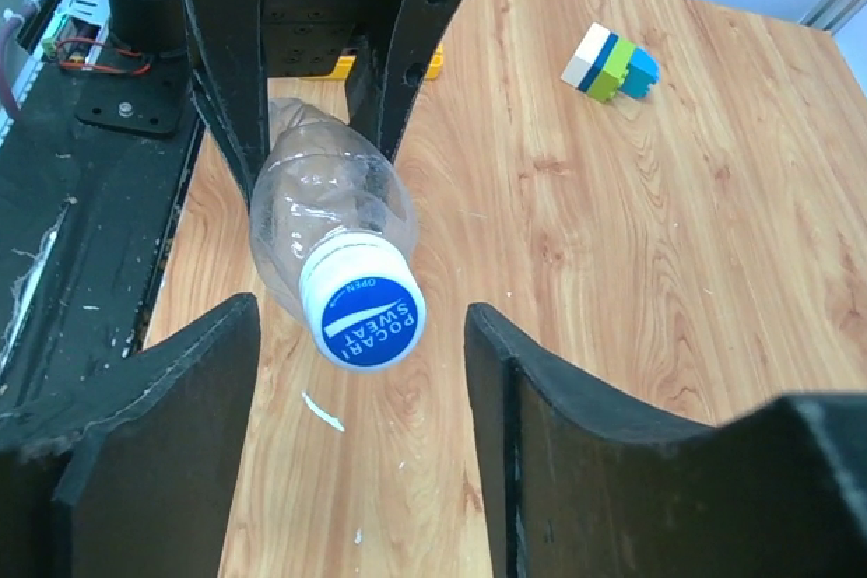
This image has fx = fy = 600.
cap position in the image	[362, 308]
